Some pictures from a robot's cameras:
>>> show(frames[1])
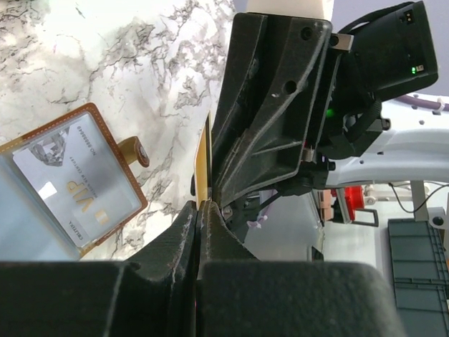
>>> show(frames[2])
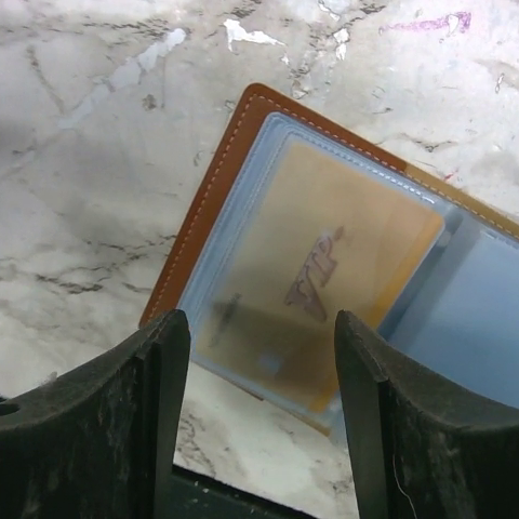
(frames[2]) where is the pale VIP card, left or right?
right
